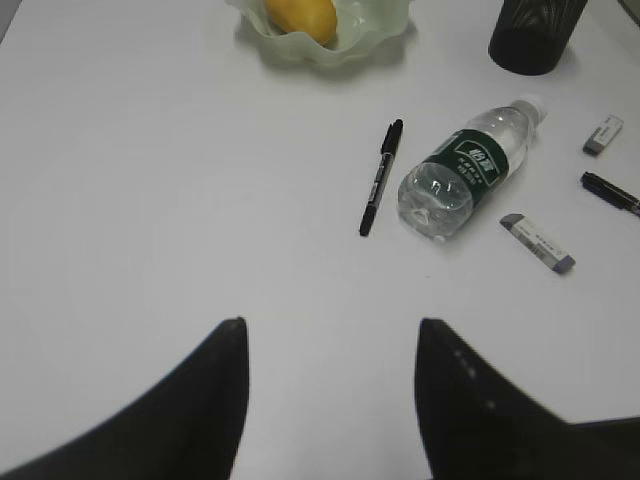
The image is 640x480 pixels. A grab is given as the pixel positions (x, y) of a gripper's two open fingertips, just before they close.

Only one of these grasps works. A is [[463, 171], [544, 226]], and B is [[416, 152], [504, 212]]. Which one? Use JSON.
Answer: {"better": "B", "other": "finger_hits_object"}

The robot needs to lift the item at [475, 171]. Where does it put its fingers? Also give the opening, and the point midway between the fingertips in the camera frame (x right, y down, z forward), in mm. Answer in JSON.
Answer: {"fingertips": [[450, 131], [524, 179]], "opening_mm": 78, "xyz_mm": [144, -59, 431]}

